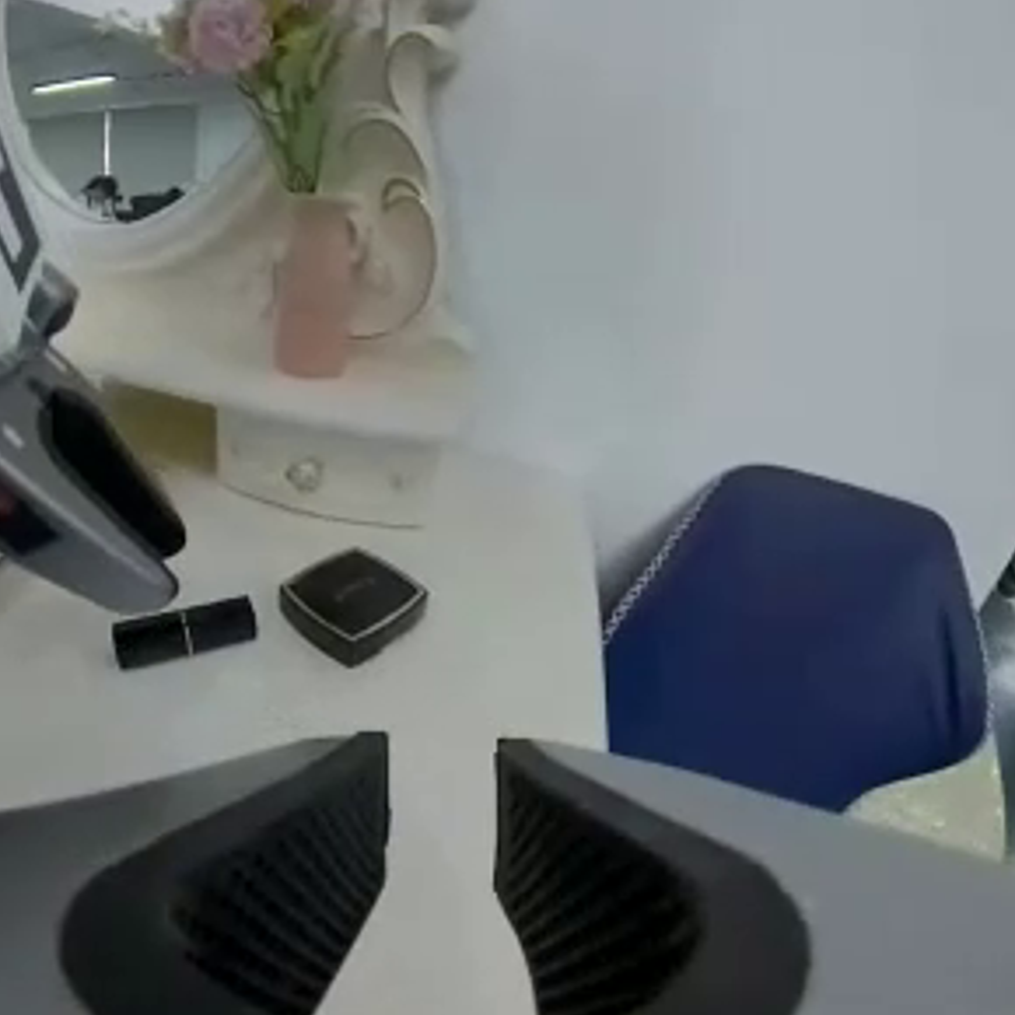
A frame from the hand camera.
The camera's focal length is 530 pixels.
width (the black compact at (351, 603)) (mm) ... 66
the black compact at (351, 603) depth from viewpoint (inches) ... 11.2
